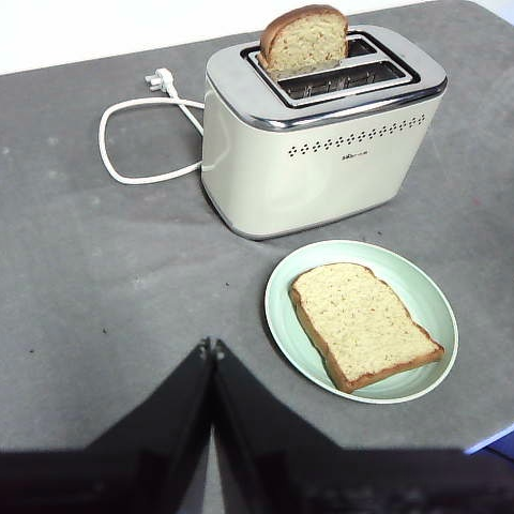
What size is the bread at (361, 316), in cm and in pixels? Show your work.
Real span ≈ 14.2 cm
Edge pixels: (332, 263), (393, 374)
Apparent span = √((393 - 332)² + (374 - 263)²) = 127 px
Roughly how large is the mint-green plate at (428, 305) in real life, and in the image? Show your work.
Real span ≈ 20.0 cm
Edge pixels: (270, 276), (451, 366)
Apparent span = √((451 - 270)² + (366 - 276)²) = 202 px
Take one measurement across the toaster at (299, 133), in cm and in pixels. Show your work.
Real span ≈ 25.9 cm
Edge pixels: (202, 149), (434, 112)
Apparent span = √((434 - 202)² + (149 - 112)²) = 235 px
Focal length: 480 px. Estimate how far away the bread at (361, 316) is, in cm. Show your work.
Distance = focal length × real span / apparent span = 480 × 14.2 / 127 = 53.7 cm
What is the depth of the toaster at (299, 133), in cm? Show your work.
Distance = focal length × real span / apparent span = 480 × 25.9 / 235 = 52.9 cm
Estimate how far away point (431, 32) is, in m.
0.973
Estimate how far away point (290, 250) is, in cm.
59.4
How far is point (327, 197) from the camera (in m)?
0.572
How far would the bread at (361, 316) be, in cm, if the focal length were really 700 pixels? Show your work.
Distance = focal length × real span / apparent span = 700 × 14.2 / 127 = 78.3 cm
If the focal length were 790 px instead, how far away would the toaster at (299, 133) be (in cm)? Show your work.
Distance = focal length × real span / apparent span = 790 × 25.9 / 235 = 87.1 cm
